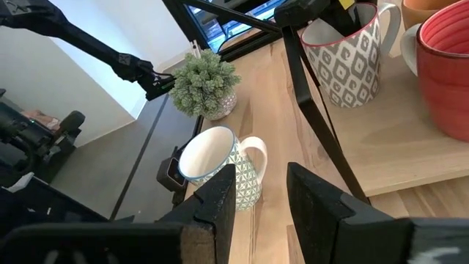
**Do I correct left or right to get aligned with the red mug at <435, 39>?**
right

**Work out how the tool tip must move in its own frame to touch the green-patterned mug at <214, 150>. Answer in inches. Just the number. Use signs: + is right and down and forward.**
[-1.8, 3.5, 8.5]

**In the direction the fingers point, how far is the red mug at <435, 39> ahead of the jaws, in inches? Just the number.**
5.2

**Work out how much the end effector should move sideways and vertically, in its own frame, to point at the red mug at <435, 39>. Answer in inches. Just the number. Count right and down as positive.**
[6.5, -2.3]

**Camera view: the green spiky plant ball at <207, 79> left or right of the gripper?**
left

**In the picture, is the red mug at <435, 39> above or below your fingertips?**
above

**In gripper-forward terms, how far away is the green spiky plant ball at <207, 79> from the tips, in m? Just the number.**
0.368

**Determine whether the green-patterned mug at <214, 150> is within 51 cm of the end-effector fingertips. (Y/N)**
Y

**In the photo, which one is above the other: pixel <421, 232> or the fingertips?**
the fingertips

